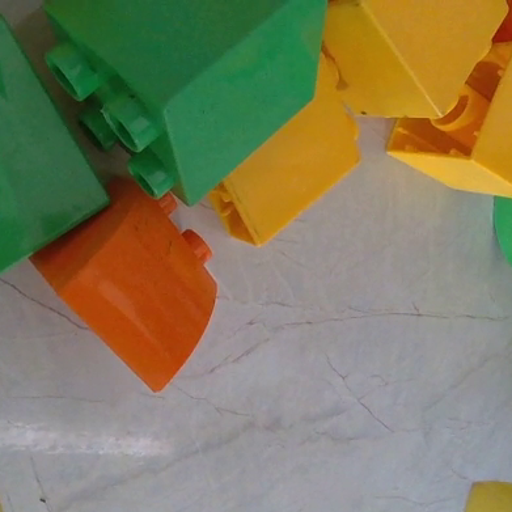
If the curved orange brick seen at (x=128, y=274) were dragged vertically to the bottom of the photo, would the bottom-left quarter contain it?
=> yes
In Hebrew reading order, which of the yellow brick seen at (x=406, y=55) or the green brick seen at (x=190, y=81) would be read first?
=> the yellow brick
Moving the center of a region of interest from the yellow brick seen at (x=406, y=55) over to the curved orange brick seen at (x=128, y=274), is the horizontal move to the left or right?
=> left
